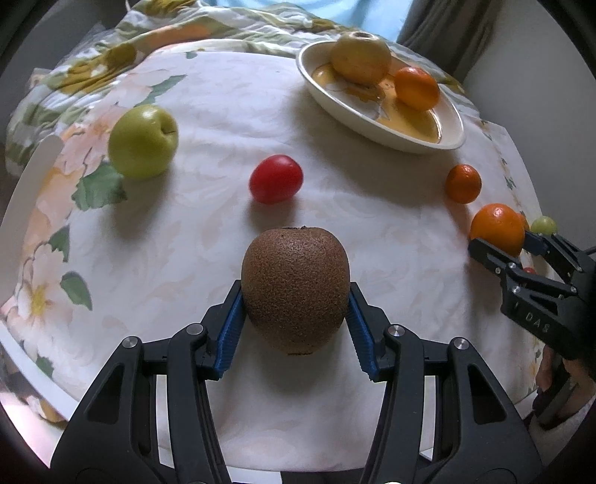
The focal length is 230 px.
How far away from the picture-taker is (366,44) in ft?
0.574

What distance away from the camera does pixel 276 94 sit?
201 millimetres

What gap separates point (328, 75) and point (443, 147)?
0.153 metres

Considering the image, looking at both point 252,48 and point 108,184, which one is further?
point 252,48

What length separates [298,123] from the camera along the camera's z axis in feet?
0.613

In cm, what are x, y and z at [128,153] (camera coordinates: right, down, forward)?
(-10.7, -4.7, 11.1)

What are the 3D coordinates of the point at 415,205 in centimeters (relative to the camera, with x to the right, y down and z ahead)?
(9.8, -1.9, 17.2)

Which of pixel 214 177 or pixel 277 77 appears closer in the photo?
pixel 214 177

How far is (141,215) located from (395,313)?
0.610ft

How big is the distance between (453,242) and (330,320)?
142 millimetres

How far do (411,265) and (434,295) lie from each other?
0.102 feet

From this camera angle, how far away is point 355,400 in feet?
0.355

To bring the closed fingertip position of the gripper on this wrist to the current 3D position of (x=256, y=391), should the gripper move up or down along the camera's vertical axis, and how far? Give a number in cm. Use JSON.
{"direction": "down", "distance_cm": 5.8}

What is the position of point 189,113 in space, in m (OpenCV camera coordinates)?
(-0.099, -0.106, 0.176)

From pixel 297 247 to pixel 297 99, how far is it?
0.169 meters

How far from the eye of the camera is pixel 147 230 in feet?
0.430

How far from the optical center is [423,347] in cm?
6.5

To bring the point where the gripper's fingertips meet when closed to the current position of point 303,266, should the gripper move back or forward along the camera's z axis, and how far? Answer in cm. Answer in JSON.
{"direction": "back", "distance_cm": 3.7}

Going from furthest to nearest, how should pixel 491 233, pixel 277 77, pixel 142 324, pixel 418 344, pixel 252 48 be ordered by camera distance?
pixel 252 48 → pixel 277 77 → pixel 491 233 → pixel 142 324 → pixel 418 344

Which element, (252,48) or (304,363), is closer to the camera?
(304,363)

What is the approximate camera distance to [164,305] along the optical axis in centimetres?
11.6

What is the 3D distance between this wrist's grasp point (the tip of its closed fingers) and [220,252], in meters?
0.051

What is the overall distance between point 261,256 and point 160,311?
3.09 inches

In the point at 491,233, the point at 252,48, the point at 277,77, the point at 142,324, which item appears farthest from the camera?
the point at 252,48

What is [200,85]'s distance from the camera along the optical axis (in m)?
0.196

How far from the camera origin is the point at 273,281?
0.092 meters

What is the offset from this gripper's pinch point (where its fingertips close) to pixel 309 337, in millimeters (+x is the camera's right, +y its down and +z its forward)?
(6, 13, -39)
